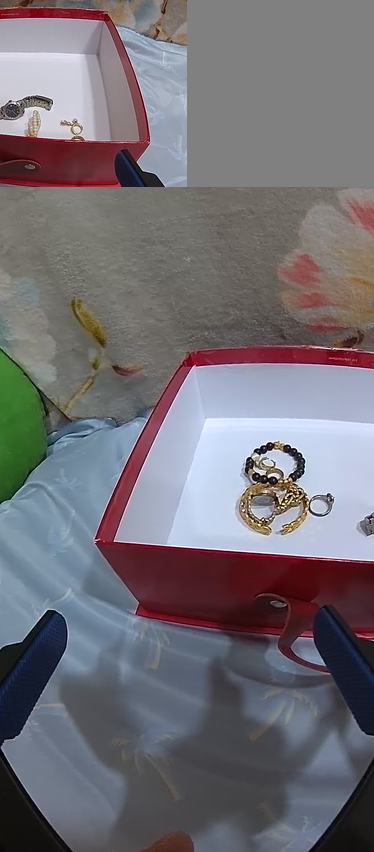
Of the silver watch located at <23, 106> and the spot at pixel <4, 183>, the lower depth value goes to the spot at pixel <4, 183>.
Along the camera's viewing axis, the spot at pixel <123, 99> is 0.23 metres out.
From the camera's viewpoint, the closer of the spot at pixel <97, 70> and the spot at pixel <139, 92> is the spot at pixel <139, 92>.
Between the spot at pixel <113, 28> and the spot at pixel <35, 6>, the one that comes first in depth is the spot at pixel <113, 28>.
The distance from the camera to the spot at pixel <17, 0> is 0.33 metres.
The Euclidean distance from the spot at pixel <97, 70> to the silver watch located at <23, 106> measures 0.14 metres.
